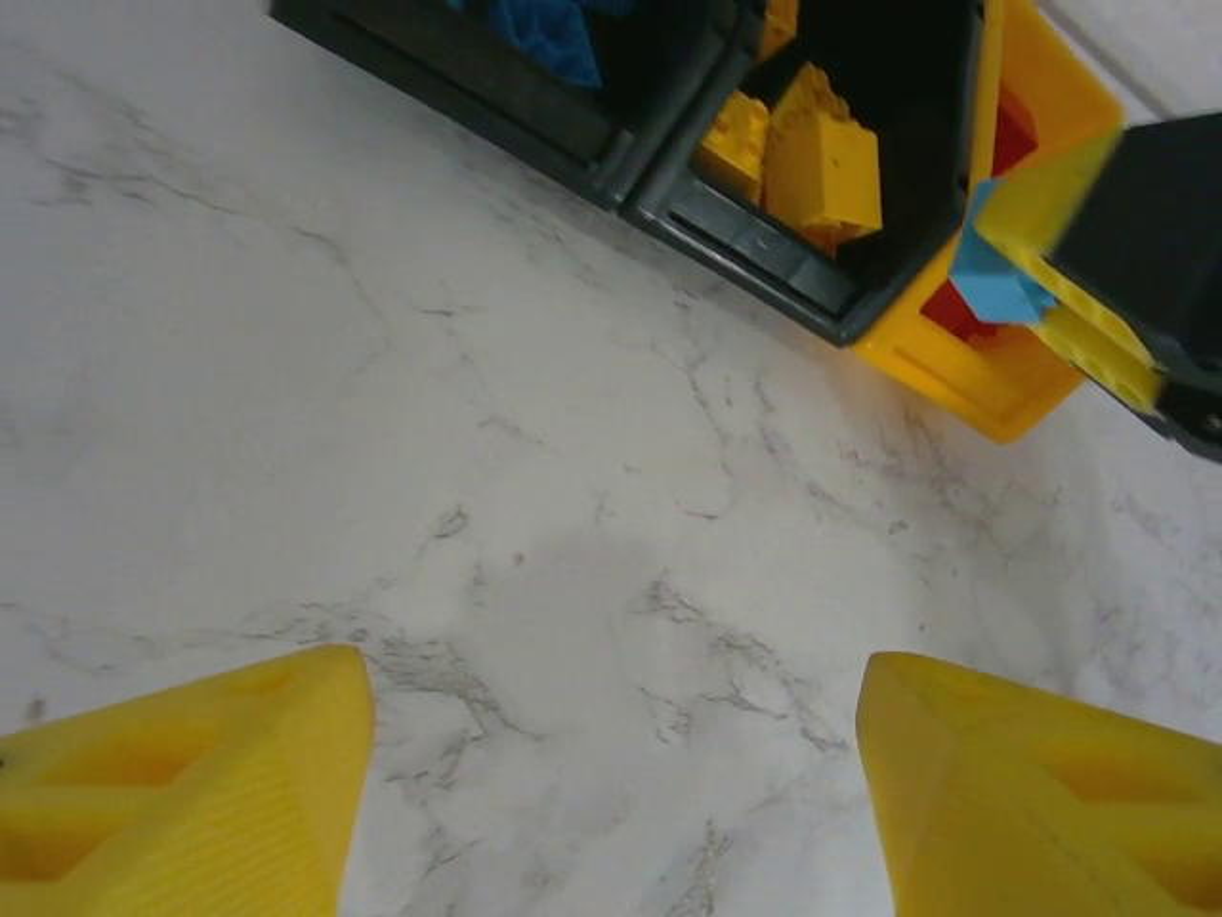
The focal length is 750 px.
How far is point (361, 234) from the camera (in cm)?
24.1
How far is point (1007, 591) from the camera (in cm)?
40.4
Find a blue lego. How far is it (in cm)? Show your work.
Position in the image: (999, 295)
Edges: (967, 215), (1018, 323)
Span in the image = √((1018 − 967)² + (323 − 215)²) = 119 px
True span ≈ 3.8 cm
Depth = focal length × true span ÷ span in the image = 750 × 3.8 ÷ 119 = 23.9 cm
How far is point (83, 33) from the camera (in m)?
0.207
